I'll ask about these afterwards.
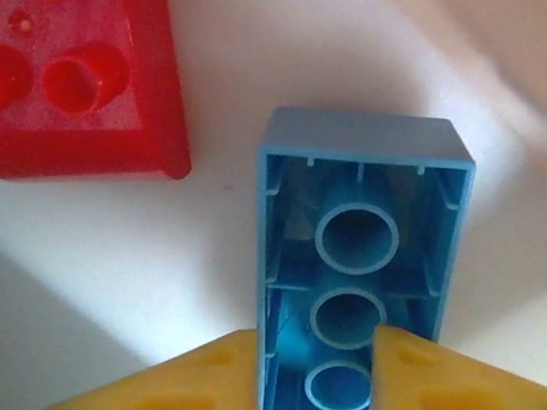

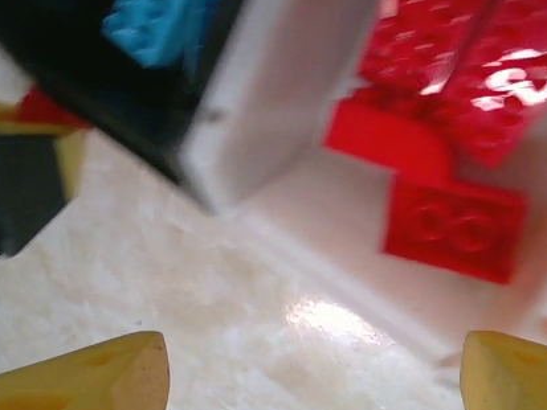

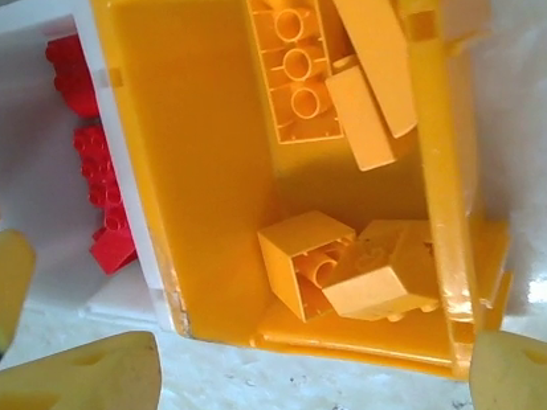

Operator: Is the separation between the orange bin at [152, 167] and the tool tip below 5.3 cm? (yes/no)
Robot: No
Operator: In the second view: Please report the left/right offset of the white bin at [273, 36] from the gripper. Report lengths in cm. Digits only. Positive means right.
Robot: -1.2
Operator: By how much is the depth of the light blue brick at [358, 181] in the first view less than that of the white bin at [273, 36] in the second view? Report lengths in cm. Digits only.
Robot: 7.7
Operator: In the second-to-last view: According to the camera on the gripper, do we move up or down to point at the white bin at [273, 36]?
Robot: up
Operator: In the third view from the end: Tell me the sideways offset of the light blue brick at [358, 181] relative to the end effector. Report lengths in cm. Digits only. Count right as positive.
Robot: +0.7
